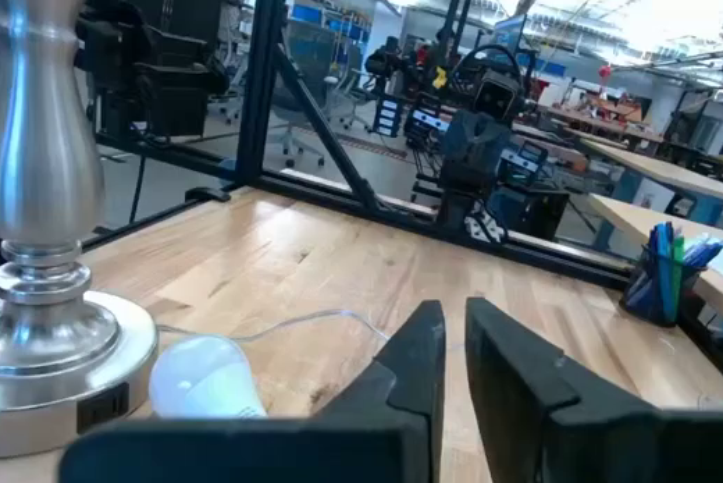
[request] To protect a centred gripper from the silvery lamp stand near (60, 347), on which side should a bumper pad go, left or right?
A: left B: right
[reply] A
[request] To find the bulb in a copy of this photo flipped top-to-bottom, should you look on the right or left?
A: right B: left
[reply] B
